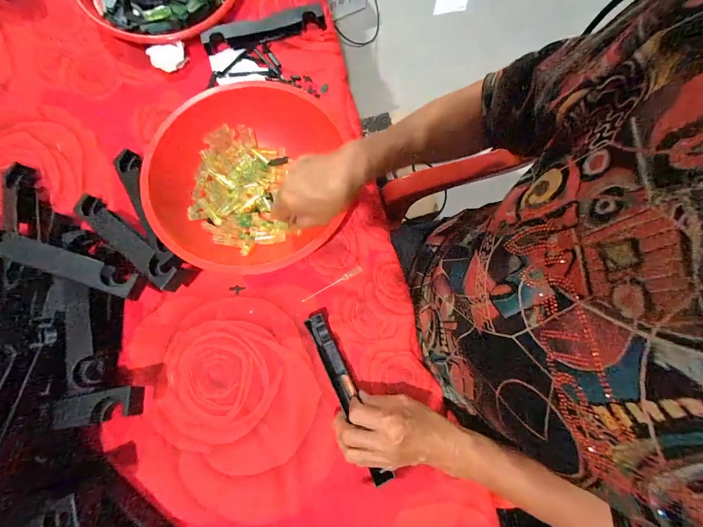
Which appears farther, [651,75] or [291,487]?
[291,487]

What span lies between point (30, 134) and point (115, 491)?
51.8 centimetres

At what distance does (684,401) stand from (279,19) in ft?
2.075

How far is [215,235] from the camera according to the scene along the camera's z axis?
1.304ft

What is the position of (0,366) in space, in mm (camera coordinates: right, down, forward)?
(-376, 110, 325)

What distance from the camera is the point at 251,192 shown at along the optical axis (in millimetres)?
421

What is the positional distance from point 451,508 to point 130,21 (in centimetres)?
82.2

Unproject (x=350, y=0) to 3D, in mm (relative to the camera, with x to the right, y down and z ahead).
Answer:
(-3, -968, 1120)

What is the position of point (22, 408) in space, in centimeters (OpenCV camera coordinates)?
(-34.1, 15.0, 31.5)

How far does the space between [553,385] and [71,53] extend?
0.800 meters

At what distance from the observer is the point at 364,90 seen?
1.101m

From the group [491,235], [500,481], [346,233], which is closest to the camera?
[491,235]

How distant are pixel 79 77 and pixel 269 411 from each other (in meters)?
0.604

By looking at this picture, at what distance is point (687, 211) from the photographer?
150mm

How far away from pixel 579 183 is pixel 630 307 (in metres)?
0.087

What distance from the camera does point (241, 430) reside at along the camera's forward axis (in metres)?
0.358

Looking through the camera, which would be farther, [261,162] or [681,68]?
[261,162]

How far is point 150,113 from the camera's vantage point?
47.1cm

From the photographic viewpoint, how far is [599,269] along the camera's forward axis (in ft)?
0.604

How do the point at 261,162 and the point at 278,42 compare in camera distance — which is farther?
the point at 278,42

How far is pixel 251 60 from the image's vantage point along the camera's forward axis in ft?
1.591

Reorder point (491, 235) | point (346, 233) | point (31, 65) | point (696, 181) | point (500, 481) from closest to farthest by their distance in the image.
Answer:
point (696, 181), point (491, 235), point (500, 481), point (346, 233), point (31, 65)

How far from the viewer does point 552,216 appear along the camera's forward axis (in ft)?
0.709
